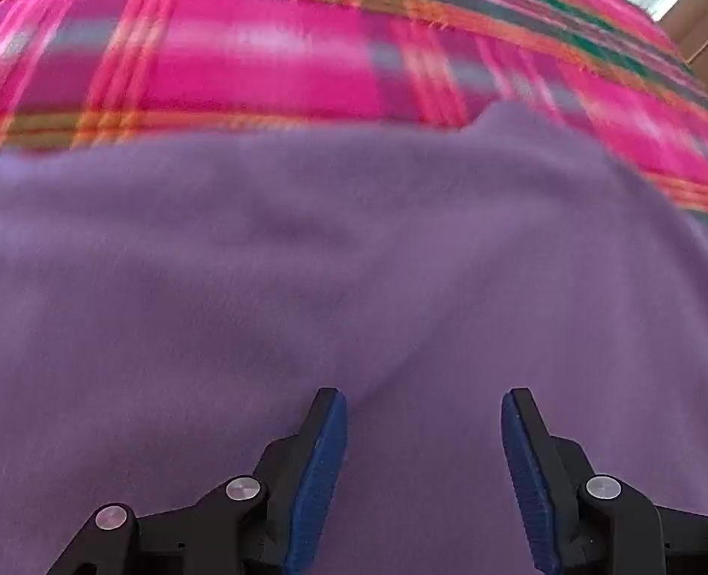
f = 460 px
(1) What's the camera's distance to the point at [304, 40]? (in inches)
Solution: 8.2 in
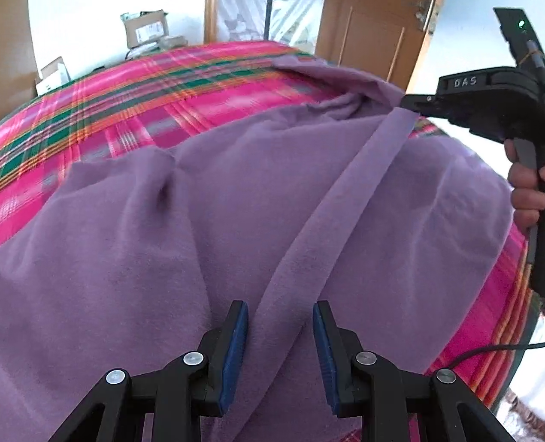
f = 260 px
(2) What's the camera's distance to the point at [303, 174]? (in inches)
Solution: 6.9 in
